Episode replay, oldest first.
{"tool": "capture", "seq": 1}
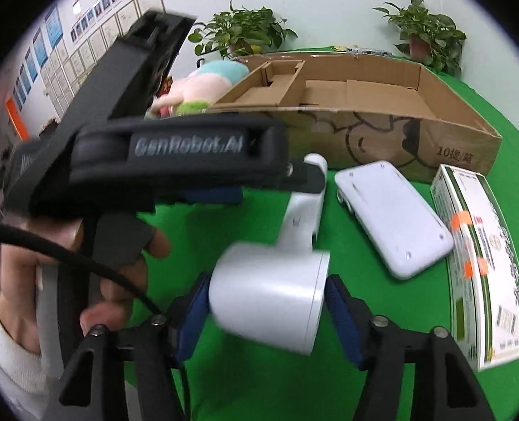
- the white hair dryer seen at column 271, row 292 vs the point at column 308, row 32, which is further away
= point at column 308, row 32
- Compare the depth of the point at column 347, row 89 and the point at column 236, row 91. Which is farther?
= point at column 347, row 89
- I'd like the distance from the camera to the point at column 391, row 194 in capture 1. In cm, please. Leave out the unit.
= 15.5
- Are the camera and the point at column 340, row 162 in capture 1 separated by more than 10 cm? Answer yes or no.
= yes
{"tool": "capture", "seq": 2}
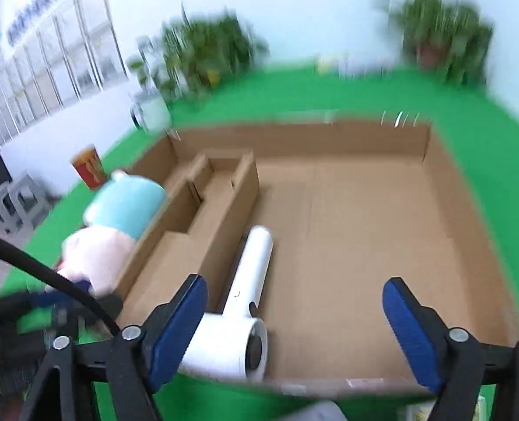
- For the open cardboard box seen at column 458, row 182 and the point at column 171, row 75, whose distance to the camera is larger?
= point at column 171, row 75
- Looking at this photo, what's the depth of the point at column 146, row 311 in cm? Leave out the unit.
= 22.1
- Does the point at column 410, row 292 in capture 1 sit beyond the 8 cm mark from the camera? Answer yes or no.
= yes
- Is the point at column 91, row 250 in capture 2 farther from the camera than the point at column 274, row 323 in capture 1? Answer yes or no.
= yes
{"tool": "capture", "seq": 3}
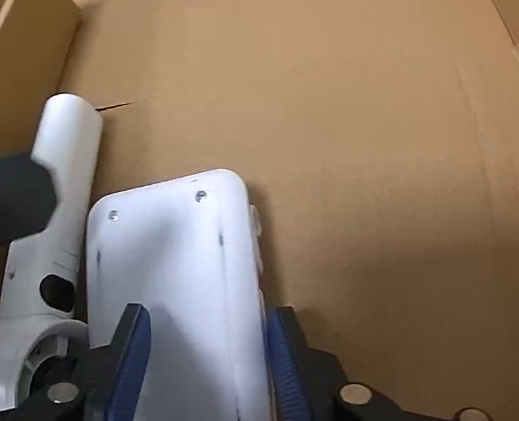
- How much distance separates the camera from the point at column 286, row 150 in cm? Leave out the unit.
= 17.2
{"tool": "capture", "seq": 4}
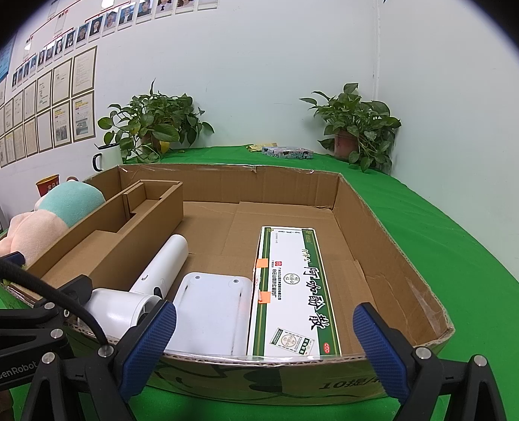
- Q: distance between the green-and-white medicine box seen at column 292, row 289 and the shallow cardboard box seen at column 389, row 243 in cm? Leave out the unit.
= 10.8
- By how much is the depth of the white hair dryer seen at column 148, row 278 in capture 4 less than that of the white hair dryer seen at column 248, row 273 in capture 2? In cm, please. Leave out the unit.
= 7.2
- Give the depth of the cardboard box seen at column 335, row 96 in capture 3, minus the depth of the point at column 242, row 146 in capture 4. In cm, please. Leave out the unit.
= -99.2
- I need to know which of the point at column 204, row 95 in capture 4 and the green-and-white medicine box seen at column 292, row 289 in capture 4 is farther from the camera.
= point at column 204, row 95 in capture 4
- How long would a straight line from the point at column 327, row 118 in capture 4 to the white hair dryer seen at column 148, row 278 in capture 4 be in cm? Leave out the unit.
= 96.8
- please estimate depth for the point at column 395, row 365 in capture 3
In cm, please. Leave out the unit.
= 13.2
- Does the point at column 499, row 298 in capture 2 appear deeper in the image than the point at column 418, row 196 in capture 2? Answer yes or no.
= no
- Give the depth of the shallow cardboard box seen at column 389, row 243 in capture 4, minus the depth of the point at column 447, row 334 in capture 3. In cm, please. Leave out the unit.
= 6.7
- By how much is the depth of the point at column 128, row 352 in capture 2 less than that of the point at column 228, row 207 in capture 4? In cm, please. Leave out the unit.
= 35.5
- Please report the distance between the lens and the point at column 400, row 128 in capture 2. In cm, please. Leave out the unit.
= 35.6
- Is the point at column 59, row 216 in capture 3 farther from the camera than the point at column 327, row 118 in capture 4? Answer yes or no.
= no
